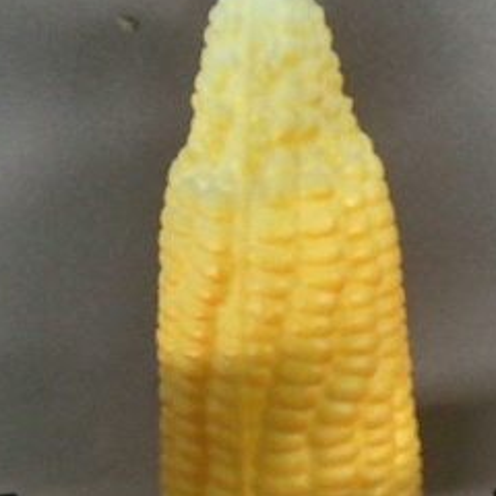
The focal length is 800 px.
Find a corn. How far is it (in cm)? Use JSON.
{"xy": [277, 331], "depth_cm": 12.3}
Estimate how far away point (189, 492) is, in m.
0.135
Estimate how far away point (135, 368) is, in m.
0.171
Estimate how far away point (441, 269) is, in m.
0.164
